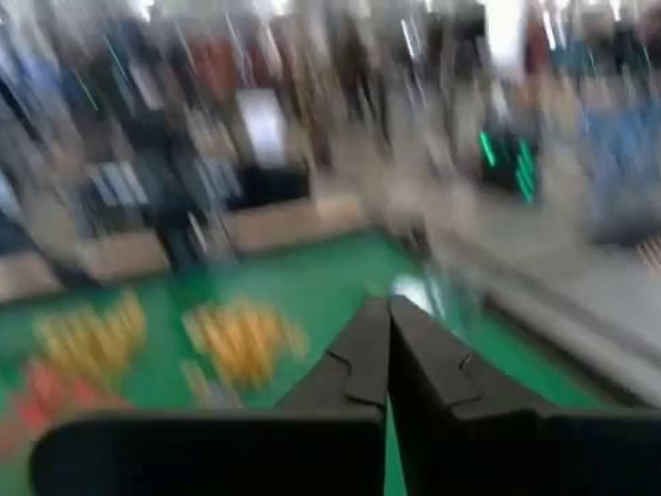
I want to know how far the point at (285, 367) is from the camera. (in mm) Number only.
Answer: 478
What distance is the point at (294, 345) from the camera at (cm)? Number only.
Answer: 51.1
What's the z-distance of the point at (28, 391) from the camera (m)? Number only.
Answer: 0.467
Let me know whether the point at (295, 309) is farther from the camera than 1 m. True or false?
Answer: false
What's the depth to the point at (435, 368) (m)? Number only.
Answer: 0.070
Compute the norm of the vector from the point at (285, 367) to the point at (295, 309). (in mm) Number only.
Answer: 108
